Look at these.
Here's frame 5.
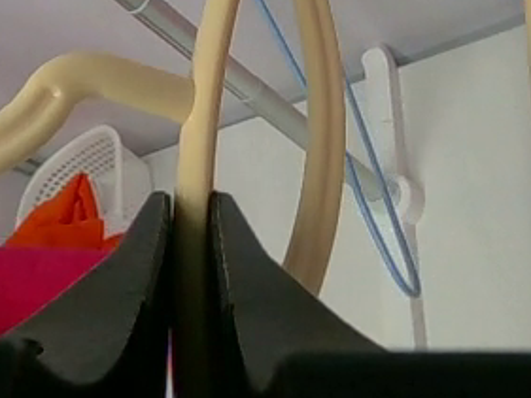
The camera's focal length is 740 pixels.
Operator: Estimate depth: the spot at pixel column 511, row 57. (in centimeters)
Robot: 73.4 cm
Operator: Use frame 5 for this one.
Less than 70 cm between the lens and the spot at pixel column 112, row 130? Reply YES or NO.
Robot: NO
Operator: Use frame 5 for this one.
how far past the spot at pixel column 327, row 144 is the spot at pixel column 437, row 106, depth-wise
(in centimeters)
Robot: 61.8 cm
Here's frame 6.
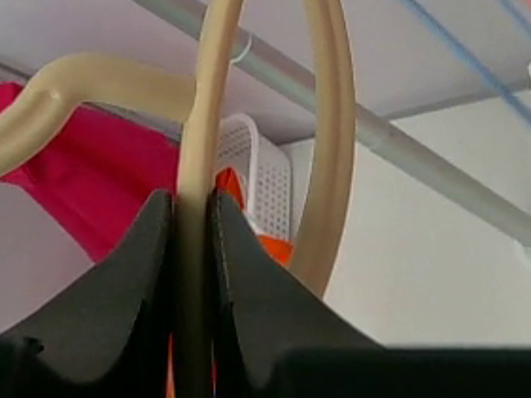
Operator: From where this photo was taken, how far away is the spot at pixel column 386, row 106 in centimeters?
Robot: 88.8 cm
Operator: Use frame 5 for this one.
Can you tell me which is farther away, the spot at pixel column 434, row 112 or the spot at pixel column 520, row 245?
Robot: the spot at pixel column 434, row 112
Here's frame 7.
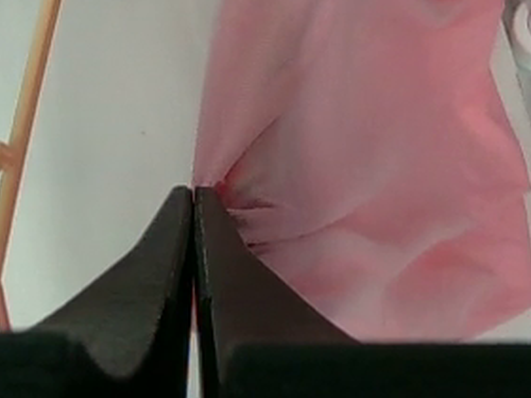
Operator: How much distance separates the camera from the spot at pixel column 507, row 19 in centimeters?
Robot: 57.2 cm
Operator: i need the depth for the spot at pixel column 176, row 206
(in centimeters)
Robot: 13.2 cm
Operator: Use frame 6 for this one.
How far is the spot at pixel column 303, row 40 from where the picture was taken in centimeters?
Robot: 77.5 cm
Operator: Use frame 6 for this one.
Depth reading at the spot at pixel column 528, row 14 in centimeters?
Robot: 65.0 cm
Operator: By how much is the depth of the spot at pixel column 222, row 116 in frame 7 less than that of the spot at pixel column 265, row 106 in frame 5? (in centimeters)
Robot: 42.3 cm
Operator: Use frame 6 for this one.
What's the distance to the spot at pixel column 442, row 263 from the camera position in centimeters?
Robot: 75.9 cm
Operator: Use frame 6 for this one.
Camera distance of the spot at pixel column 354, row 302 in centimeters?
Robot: 83.8 cm
